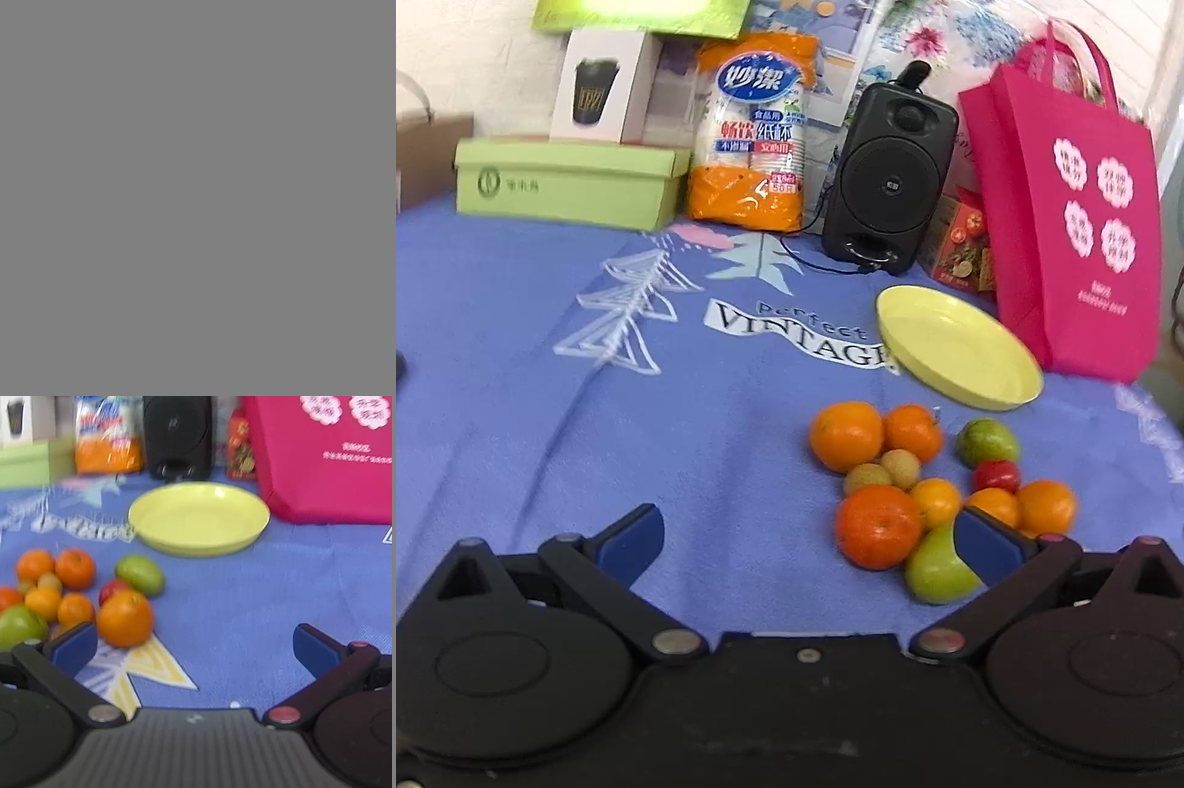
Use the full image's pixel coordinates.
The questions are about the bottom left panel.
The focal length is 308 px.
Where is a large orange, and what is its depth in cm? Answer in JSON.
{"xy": [125, 618], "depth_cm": 20.2}
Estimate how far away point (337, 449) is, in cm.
40.3
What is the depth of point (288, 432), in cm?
39.9
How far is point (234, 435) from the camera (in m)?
0.51
